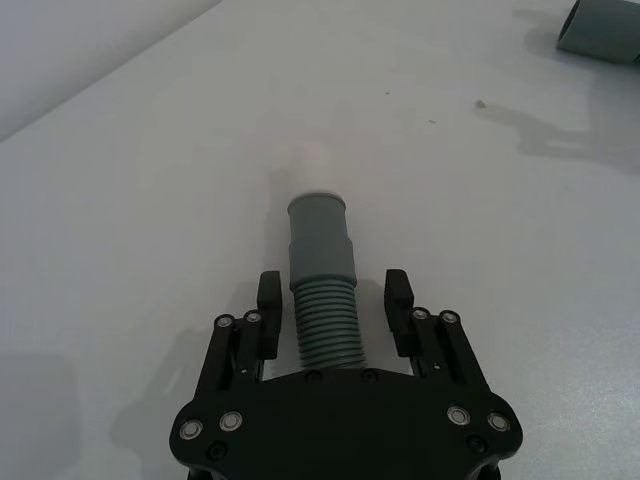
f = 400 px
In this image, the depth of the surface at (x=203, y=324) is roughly 6.6 inches.
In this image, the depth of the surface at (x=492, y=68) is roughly 9.6 inches.
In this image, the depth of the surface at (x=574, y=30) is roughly 9.6 inches.
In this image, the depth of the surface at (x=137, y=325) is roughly 6.7 inches.
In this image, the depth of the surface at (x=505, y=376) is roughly 6.2 inches.
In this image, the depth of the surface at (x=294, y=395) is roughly 4.1 inches.
